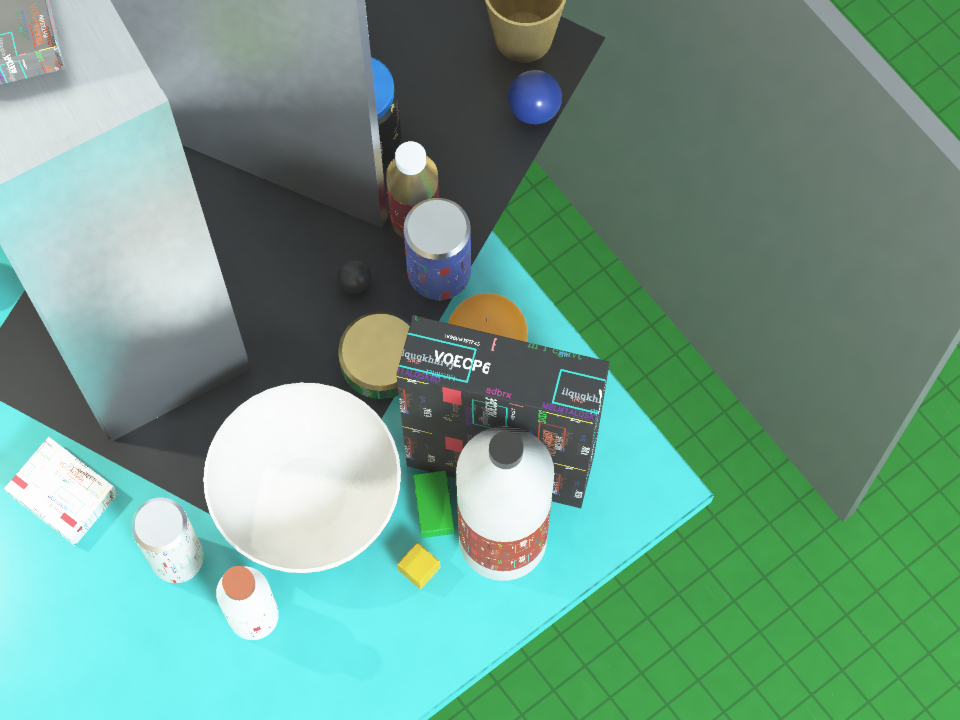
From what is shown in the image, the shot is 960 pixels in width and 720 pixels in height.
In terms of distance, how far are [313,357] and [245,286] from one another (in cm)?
10.6

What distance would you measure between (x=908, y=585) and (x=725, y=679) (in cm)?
28.9

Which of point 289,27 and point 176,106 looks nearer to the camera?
point 289,27

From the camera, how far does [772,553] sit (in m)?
3.06

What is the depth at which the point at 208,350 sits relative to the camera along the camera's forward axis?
2.15 m

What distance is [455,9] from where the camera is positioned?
2.39 m

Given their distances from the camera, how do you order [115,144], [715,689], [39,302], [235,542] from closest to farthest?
1. [115,144]
2. [39,302]
3. [235,542]
4. [715,689]

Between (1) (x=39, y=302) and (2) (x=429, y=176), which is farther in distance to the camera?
(2) (x=429, y=176)

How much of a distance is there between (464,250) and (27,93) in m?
0.62

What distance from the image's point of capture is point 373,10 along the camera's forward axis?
2385 millimetres

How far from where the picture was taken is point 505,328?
2190 mm

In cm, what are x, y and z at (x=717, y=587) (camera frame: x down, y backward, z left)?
(31.5, -304.9, -32.9)

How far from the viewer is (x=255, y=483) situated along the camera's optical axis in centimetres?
220.4

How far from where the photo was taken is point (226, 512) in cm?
216.4

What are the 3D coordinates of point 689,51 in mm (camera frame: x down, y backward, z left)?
(-348, -2484, -236)

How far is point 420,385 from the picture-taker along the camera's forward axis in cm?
195.7

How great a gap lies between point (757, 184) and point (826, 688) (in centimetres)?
80.2

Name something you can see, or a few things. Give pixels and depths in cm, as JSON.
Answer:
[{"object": "box", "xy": [496, 392], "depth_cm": 193.8}, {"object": "block", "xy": [433, 504], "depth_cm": 218.2}]
